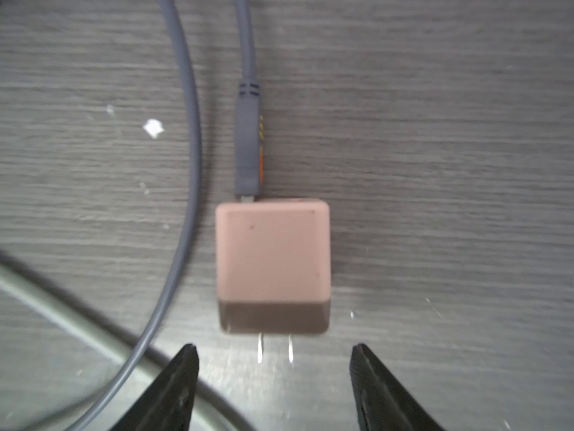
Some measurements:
depth of the spot at (112, 342)
Round it.

approx. 5 inches

Please report the distance between the lens and the spot at (457, 87). Round it.

approx. 4 inches

Give the depth of the spot at (213, 362) relative to the camera. Round it.

approx. 5 inches

From this vantage point, how far off is the spot at (40, 387)? Round it.

approx. 5 inches

The spot at (64, 250) — depth? Round it.

approx. 4 inches

So how far away from us is the spot at (191, 228) in this picture? Round it.

approx. 4 inches

Tell me the distance between the camera and the spot at (152, 244). Round it.

approx. 4 inches

